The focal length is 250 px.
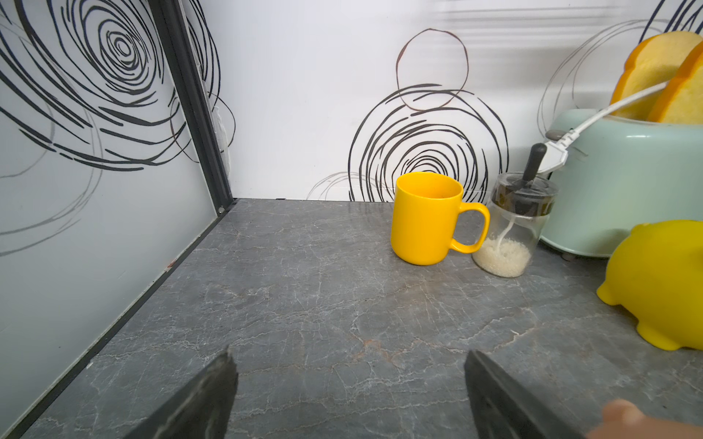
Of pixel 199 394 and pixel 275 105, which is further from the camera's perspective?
pixel 275 105

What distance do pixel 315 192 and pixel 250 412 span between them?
0.399 m

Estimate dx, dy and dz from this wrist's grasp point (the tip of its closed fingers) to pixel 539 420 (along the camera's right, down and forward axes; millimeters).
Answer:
(47, -4, -34)

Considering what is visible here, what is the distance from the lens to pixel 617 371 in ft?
0.719

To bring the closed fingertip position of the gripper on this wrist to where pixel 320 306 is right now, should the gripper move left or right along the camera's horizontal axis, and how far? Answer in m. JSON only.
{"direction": "left", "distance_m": 0.033}

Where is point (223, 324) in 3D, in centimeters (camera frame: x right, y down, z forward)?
(-13.5, 10.3, 26.4)

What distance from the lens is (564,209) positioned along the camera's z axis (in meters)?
0.317

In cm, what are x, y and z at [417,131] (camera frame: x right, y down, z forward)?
(13.0, -16.1, 47.0)

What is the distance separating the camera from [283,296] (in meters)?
0.294

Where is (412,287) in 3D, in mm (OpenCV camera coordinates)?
(78, 76, 303)

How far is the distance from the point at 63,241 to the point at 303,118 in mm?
368

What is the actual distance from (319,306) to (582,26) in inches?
21.54

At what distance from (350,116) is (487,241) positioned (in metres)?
0.314

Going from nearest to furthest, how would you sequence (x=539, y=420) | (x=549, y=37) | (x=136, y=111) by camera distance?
1. (x=539, y=420)
2. (x=136, y=111)
3. (x=549, y=37)

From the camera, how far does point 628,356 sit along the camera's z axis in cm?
23.1

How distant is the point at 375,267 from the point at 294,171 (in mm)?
293

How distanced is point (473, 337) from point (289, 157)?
1.418 ft

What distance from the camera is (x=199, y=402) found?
0.236 feet

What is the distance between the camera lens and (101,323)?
306mm

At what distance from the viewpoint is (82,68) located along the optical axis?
0.286 meters

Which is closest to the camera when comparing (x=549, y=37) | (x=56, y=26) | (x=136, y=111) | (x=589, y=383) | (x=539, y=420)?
(x=539, y=420)

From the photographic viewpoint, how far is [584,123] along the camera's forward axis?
0.281 meters

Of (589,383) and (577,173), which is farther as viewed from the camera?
(577,173)

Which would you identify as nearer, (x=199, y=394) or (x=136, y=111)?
(x=199, y=394)

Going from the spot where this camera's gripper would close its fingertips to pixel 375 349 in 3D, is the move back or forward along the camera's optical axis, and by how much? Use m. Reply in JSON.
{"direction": "forward", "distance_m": 0.143}

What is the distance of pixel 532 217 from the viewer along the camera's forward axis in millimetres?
270

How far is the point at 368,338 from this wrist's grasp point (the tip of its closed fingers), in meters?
0.165
